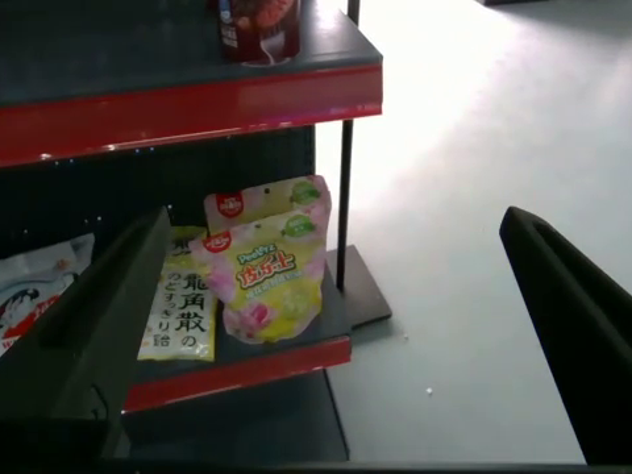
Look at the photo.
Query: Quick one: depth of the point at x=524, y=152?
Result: approx. 2.01 m
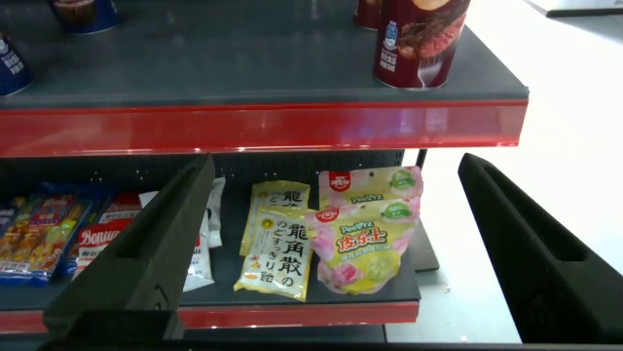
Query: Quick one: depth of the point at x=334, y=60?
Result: approx. 0.32 m
